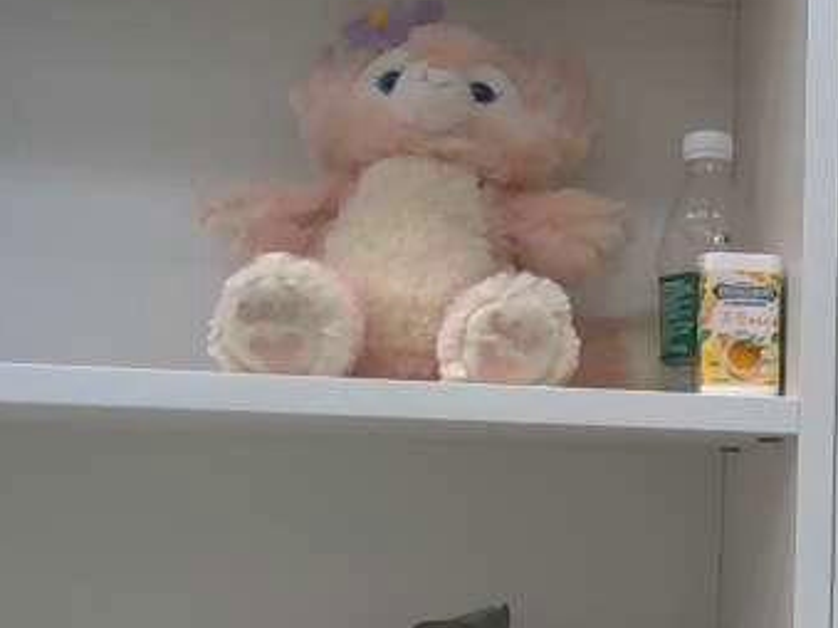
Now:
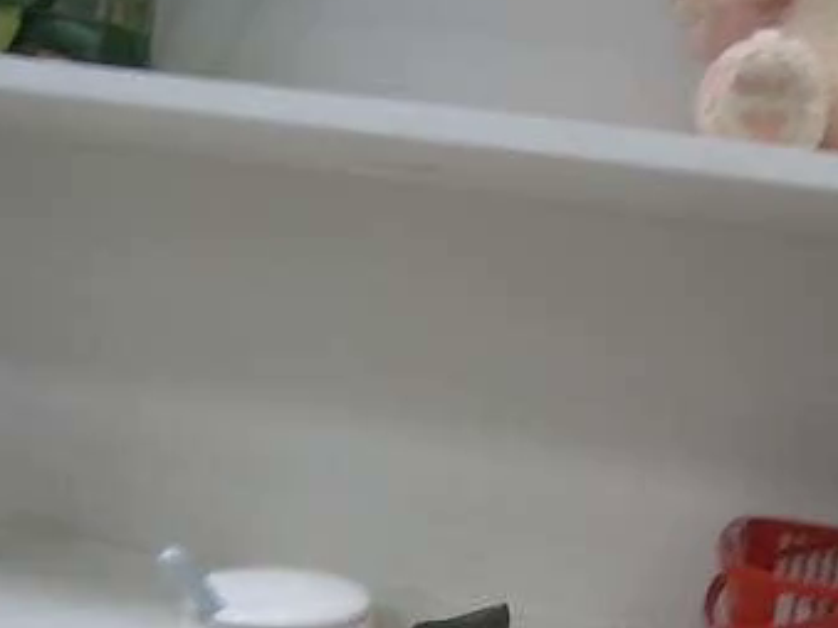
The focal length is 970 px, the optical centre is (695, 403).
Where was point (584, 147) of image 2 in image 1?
[60, 390]
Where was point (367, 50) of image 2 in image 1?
out of view
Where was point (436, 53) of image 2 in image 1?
out of view
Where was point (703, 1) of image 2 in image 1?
[235, 218]
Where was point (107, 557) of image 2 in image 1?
out of view
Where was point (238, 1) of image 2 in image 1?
out of view
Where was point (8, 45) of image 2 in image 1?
out of view
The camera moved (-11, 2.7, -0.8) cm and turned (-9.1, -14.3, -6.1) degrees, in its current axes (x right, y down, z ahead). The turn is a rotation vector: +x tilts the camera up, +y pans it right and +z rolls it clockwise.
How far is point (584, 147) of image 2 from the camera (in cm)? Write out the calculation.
Match in image 1: (60, 390)
Lens distortion: too large to triangulate
Depth by eye ≈ 49.1 cm
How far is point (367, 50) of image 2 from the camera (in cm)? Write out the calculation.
Match in image 1: out of view, so can't triangulate
Depth by eye ≈ 74.5 cm
